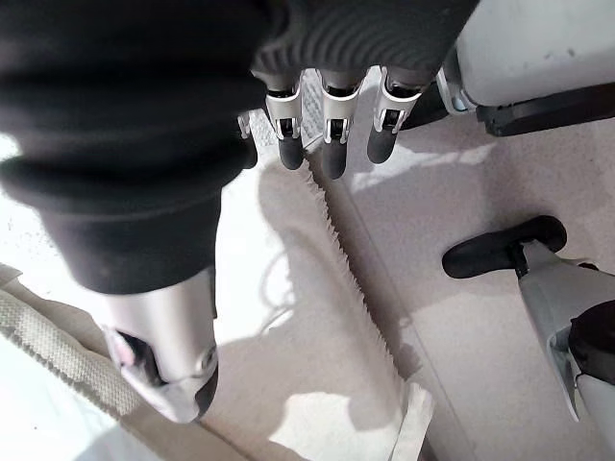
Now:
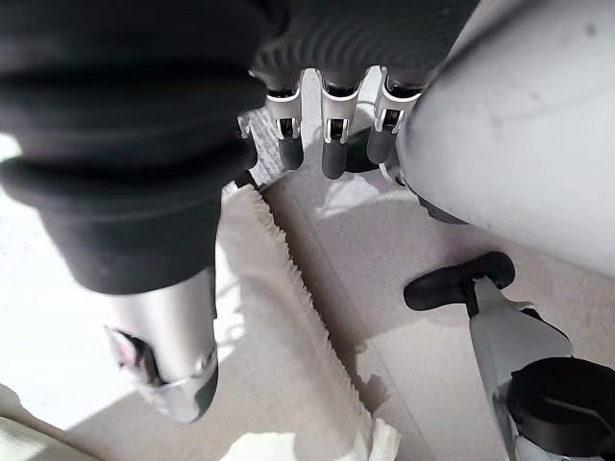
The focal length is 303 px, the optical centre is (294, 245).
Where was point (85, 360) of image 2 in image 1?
hidden
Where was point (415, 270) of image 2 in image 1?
[456, 236]
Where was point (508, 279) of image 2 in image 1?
[560, 243]
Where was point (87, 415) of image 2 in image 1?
hidden
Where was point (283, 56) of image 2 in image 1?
on the gripper
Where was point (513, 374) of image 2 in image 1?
[573, 320]
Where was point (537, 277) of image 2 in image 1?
[589, 243]
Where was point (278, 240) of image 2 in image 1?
[318, 197]
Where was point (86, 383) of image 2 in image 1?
hidden
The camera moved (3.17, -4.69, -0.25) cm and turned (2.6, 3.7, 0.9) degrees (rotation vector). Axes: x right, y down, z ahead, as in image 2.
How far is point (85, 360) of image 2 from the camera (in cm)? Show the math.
Match in image 1: hidden, so can't triangulate
Estimated depth ≈ 30.3 cm
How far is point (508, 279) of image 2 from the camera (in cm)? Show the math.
Match in image 1: (560, 243)
Lens distortion: small
Corrected for the turn = (560, 243) rotated by (-2.6, -3.7, -0.9) degrees = (527, 253)
Disparity in y = 253 − 279 = -26 px
Pixels from centre = 253 − 245 = 8 px
Depth = (focal length × move down − pixels from centre × move ahead) ÷ disparity = (303 × (-4.69) − 8 × (-0.25)) ÷ (-26) = (-1421.07 − (-2)) ÷ (-26) = -1419.07 ÷ (-26) = 54.6 cm
